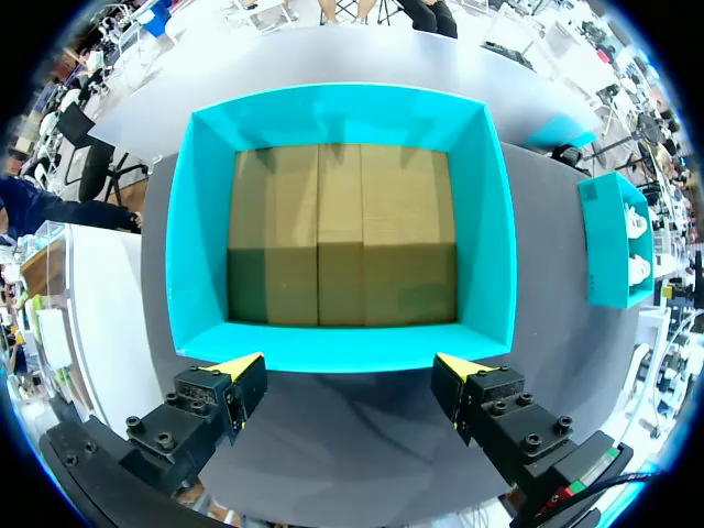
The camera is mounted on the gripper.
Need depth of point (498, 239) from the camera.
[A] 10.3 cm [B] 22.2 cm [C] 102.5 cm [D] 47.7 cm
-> B
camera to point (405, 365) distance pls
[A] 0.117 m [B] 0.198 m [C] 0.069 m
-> B
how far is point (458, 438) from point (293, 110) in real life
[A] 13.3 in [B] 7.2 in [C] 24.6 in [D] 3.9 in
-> C
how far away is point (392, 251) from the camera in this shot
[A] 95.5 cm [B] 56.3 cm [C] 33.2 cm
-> C
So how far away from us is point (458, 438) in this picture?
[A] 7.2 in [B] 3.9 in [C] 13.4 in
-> C
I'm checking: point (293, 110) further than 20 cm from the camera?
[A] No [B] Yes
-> B
